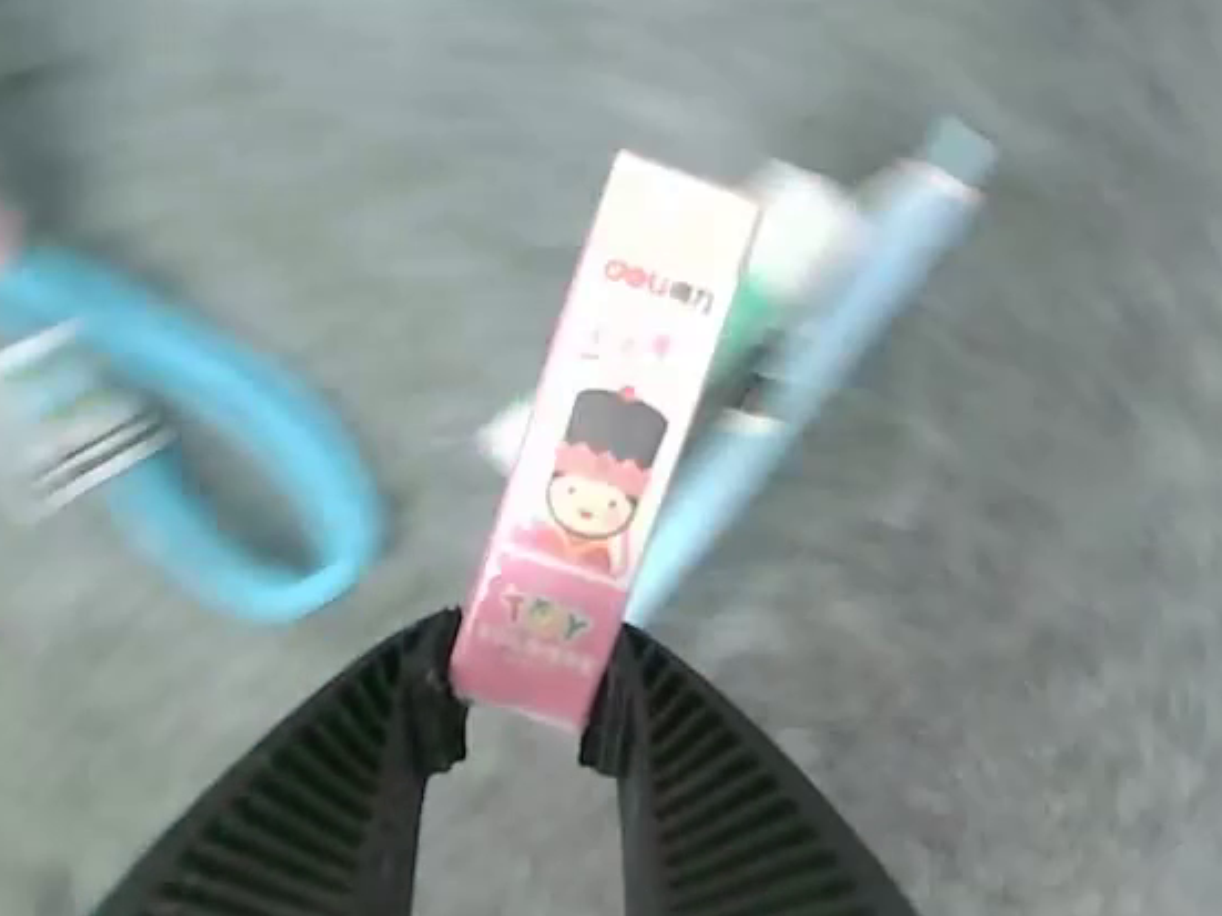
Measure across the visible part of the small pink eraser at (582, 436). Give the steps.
Actual size ~ 1.7 cm
Edges: (532, 420), (673, 467)
Apparent size = sqrt((673 - 532)**2 + (467 - 420)**2) = 149 px
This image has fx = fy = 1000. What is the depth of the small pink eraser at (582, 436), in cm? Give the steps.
Distance from the camera = focal length * actual size / apparent size = 1000 * 1.7 / 149 = 11.4 cm
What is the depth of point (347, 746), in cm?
10.6
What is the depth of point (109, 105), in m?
0.194
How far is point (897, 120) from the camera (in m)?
0.208
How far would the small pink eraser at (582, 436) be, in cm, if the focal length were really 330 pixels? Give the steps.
Distance from the camera = focal length * actual size / apparent size = 330 * 1.7 / 149 = 3.8 cm
